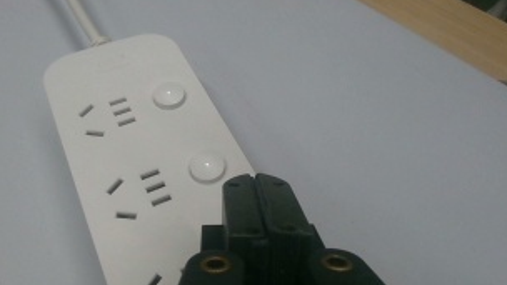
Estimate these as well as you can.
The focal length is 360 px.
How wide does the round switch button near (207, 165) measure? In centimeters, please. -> Something like 1.4 cm.
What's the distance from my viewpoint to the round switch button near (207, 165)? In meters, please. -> 0.143 m from the camera.
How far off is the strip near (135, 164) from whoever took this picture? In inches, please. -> I'd estimate 5.6 in.
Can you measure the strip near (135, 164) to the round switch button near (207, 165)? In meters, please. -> I'd say 0.028 m.
